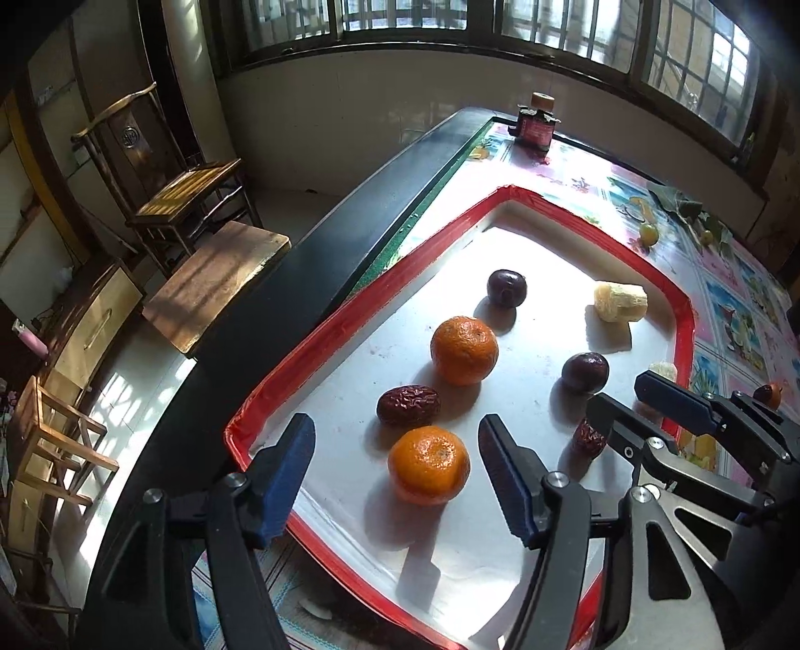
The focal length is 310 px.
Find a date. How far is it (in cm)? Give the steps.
Location: (408, 404)
Edges: (377, 415), (439, 399)
Size in the image = √((439 − 377)² + (415 − 399)²) = 64 px
Actual size ≈ 3.1 cm
Depth = focal length × actual size ÷ size in the image = 310 × 3.1 ÷ 64 = 15.0 cm
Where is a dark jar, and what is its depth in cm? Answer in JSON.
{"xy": [537, 122], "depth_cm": 32.1}
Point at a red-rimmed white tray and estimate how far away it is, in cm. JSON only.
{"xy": [325, 335], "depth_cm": 16.0}
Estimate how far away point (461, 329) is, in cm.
14.9
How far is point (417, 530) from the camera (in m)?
0.127
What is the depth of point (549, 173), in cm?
31.4
